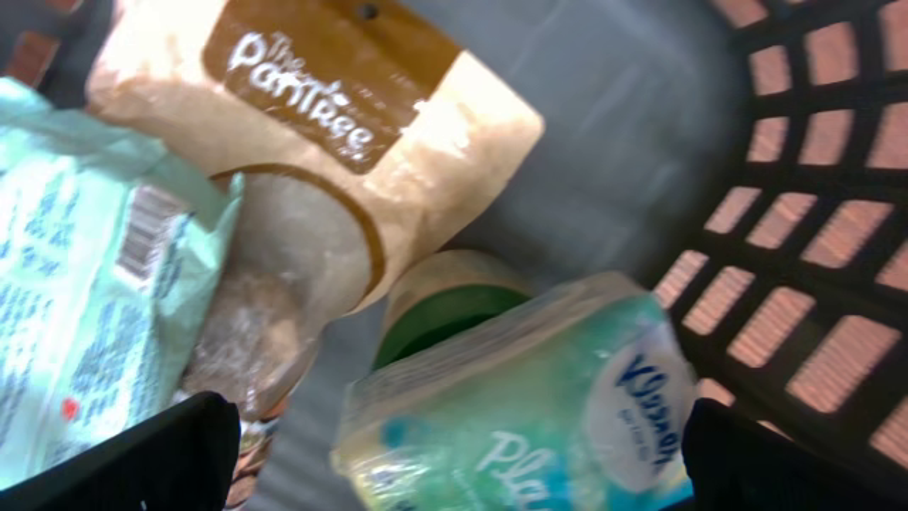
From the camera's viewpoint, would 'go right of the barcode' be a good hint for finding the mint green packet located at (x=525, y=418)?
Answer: Yes
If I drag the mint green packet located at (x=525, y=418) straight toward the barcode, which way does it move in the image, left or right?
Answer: Left
